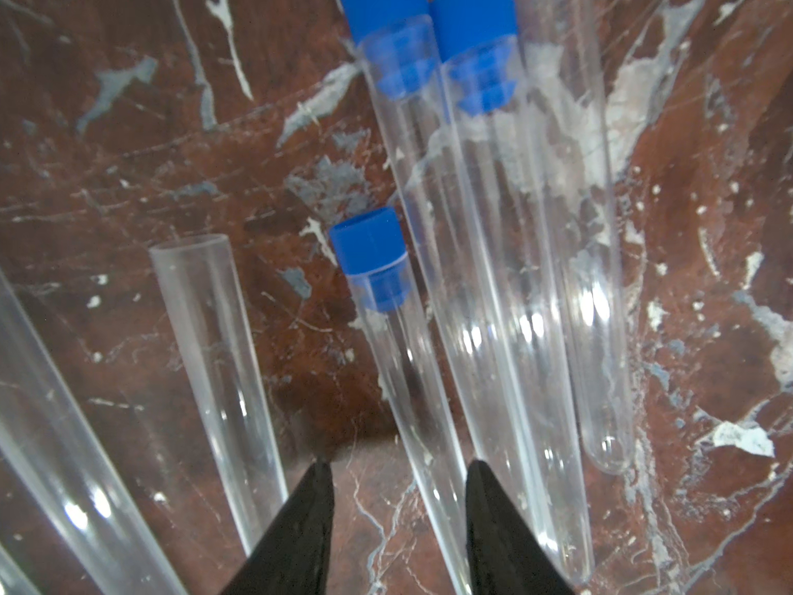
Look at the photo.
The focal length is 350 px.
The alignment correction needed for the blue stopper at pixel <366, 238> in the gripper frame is 0.7 centimeters to the left and 6.3 centimeters up.
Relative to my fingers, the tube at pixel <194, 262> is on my left.
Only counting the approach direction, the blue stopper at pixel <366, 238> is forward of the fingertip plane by 0.7 centimeters.
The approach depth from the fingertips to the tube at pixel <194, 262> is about 1.5 centimeters.
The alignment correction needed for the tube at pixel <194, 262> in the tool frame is 4.9 centimeters to the left and 5.4 centimeters up.
